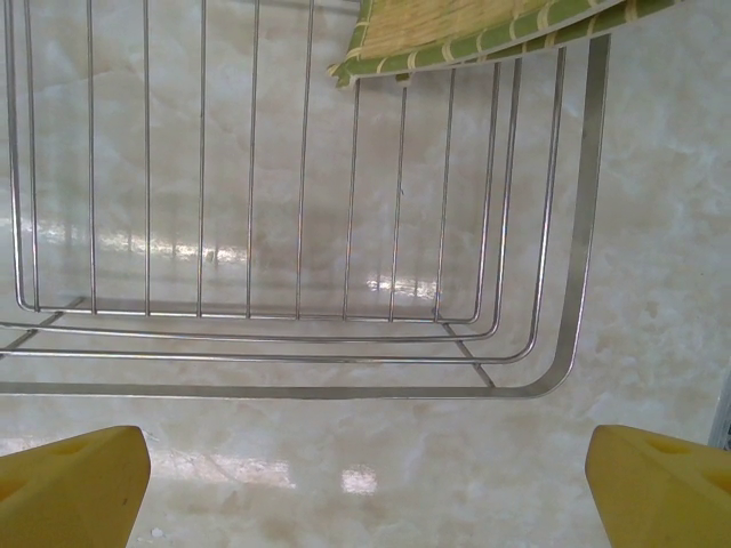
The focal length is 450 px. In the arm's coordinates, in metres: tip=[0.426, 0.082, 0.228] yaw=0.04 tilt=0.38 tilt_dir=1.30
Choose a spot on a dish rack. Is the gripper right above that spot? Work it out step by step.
Dish rack: at (336, 296)
Where the gripper would land: (327, 304)
Offset right in the image ≈ 0.006 m
Offset up in the image ≈ 0.006 m
Image right, in the arm's axes = (cos(yaw), sin(yaw)) = (cos(0.04), sin(0.04)) = (0.999, 0.040)
Image up, in the arm's axes = (-sin(yaw), cos(yaw)) = (-0.040, 0.999)
Move = offset right × image right + offset up × image up = 0.006 × (0.999, 0.040) + 0.006 × (-0.040, 0.999) = (0.006, 0.006) m
Target = tip + move = (0.426, 0.082) + (0.006, 0.006) = (0.432, 0.088) m
Length of the move = √(0.006² + 0.006²) = 0.008 m
Lined up (within 0.02 m)? 0.008 < 0.02, so yes
